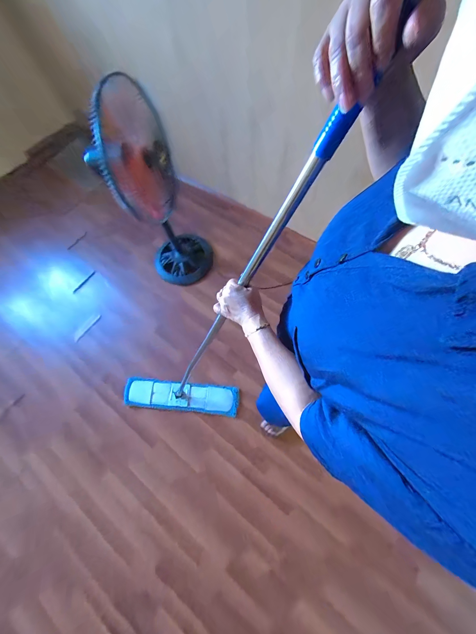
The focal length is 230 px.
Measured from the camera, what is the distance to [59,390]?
4.238 ft

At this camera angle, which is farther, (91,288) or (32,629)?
(91,288)

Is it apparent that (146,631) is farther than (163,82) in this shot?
Yes

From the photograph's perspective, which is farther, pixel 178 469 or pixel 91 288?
pixel 91 288

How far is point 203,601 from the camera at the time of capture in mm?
988

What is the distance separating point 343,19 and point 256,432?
4.480ft

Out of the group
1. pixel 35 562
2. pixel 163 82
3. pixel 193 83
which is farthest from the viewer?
pixel 35 562

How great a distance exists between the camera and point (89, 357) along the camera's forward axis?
1.357m

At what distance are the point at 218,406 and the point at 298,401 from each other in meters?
0.945

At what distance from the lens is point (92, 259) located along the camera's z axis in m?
1.548

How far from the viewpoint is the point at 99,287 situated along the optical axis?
151.3 centimetres

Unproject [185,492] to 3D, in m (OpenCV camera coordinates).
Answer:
(-0.269, 0.891, 1.157)

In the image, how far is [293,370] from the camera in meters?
0.361

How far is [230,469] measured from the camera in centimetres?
124.9

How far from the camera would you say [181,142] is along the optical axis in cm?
112.2

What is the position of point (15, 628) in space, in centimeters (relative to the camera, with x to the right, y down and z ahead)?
(-86.0, 120.3, 88.0)

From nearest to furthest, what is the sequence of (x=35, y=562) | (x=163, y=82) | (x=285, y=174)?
(x=163, y=82)
(x=35, y=562)
(x=285, y=174)

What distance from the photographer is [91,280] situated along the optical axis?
151.8 cm

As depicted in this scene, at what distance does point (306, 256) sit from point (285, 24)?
96.3cm

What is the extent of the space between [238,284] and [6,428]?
148.2cm

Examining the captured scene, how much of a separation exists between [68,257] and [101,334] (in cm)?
63.3

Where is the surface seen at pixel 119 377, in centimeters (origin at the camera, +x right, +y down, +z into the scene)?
(-70.4, 36.2, 135.9)

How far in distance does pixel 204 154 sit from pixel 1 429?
1.749 m
